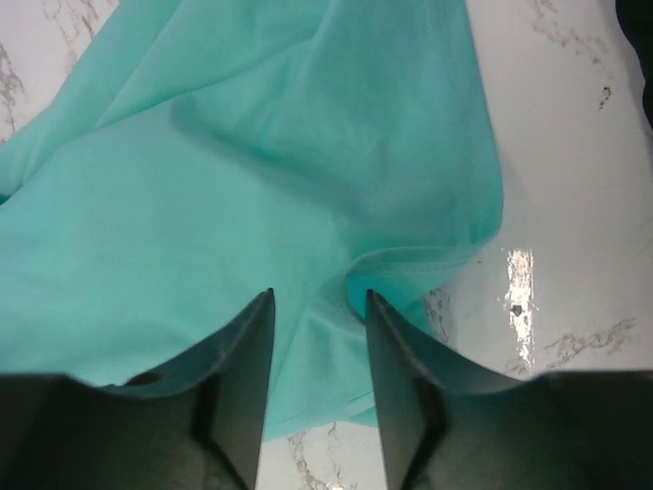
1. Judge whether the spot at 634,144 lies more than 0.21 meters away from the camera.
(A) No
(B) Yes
A
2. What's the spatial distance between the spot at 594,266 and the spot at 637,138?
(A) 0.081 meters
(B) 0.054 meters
B
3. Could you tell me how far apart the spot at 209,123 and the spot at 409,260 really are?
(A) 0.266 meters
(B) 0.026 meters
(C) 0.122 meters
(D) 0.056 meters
C
